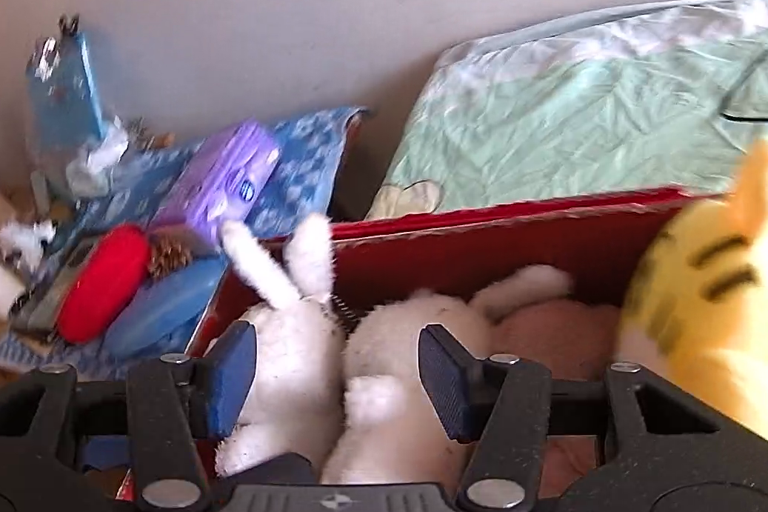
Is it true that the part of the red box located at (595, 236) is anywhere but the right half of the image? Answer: no
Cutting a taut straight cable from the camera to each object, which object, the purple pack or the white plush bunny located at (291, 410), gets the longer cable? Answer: the purple pack
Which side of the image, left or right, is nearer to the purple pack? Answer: left
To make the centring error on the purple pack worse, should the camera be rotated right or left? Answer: right
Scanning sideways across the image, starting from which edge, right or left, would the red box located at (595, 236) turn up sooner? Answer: right
